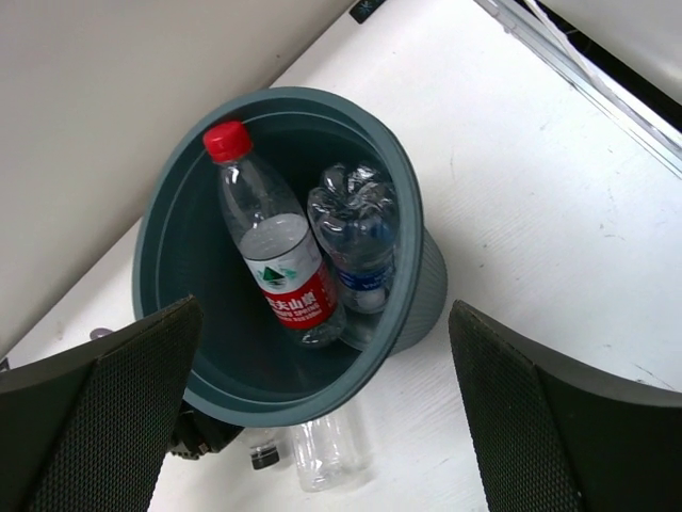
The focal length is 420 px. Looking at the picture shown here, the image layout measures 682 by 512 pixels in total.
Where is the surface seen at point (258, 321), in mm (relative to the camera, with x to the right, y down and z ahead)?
(-80, 57, 403)

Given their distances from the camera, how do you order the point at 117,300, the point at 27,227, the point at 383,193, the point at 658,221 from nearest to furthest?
1. the point at 383,193
2. the point at 658,221
3. the point at 27,227
4. the point at 117,300

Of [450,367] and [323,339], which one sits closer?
[323,339]

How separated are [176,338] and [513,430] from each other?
98mm

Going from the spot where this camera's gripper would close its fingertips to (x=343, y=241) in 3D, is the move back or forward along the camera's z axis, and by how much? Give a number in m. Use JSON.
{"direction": "forward", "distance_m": 0.142}

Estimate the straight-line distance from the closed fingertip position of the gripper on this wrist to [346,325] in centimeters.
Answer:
28.3

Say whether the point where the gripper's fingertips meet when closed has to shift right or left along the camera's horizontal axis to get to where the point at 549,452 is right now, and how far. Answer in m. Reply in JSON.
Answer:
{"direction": "right", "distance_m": 0.045}

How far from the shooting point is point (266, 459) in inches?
19.29

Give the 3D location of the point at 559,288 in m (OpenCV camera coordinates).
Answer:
(0.218, 0.026, 0.414)

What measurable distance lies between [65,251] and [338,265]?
56.8cm

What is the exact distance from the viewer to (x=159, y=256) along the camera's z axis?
33.5 cm

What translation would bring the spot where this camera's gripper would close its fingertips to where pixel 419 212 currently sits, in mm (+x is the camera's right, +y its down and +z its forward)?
(51, -45, 89)

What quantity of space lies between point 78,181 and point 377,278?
0.494 metres

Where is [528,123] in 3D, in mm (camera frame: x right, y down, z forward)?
(203, -151, 450)

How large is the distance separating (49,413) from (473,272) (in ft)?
1.397

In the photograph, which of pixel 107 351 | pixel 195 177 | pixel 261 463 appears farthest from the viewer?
pixel 261 463

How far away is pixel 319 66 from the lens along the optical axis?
0.579 metres

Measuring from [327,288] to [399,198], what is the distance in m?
0.167

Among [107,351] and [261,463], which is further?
[261,463]

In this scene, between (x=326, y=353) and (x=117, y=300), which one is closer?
(x=326, y=353)

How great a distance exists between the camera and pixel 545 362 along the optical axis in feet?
0.296

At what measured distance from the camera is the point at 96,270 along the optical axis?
0.717 meters

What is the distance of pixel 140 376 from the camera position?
0.106 metres

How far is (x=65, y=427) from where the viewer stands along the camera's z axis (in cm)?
7.8

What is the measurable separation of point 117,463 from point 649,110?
0.538 metres

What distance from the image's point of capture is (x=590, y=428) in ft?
0.213

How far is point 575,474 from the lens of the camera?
0.069 metres
